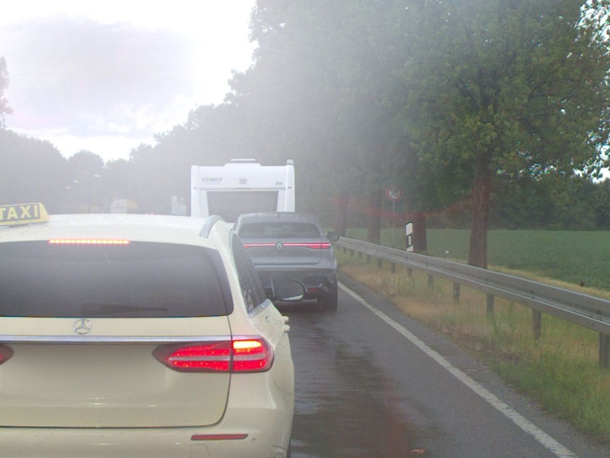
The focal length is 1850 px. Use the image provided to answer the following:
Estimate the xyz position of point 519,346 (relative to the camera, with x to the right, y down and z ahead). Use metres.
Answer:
(2.30, 1.25, 19.85)

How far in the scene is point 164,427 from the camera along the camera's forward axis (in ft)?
25.7

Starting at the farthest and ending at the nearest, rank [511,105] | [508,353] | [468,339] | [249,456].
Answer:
[511,105] → [468,339] → [508,353] → [249,456]

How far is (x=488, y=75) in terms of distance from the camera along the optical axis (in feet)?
157

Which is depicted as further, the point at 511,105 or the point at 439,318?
the point at 511,105

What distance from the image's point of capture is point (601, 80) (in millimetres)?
47418

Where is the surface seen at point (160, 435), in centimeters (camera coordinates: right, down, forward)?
(-61, 87, 782)

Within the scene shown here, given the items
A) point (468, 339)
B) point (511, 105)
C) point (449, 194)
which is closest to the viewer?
point (468, 339)

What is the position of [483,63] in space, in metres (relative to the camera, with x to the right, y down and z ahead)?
(4.90, -4.49, 50.69)

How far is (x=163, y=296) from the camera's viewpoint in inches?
311

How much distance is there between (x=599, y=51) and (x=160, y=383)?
39.7 metres

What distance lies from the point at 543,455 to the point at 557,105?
41587mm

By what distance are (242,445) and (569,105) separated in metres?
44.9

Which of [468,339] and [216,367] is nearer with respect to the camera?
[216,367]

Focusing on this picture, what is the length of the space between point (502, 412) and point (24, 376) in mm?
7009

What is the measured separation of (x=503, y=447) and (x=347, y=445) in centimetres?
419

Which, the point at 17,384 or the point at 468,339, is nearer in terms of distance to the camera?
the point at 17,384

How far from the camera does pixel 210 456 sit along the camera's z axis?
25.5 feet

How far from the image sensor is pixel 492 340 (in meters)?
21.1

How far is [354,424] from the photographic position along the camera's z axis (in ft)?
25.5

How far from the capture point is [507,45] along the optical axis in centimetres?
4616

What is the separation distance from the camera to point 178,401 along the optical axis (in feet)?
25.8

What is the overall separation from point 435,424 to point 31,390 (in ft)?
20.0
